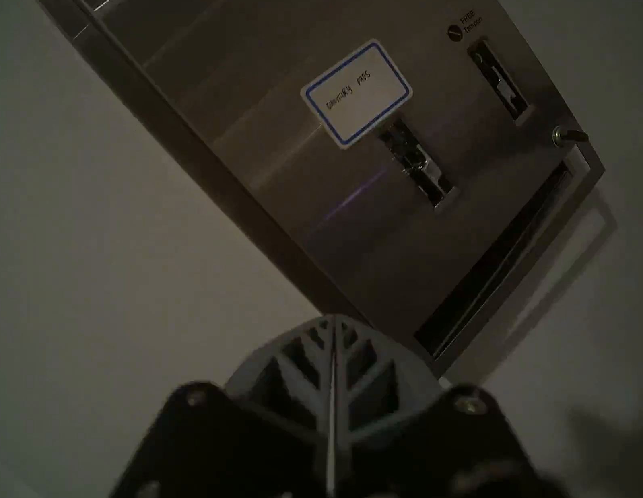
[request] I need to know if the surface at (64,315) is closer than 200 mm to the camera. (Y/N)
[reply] N.
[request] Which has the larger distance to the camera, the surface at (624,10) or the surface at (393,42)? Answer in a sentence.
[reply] The surface at (624,10) is more distant.
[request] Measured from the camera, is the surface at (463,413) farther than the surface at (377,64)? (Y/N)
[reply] N.
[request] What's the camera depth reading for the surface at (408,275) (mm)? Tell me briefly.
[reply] About 344 mm from the camera.
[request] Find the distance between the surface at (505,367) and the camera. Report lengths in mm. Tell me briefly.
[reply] 454 mm, roughly.
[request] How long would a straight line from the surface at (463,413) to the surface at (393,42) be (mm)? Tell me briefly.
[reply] Looks like 332 mm.
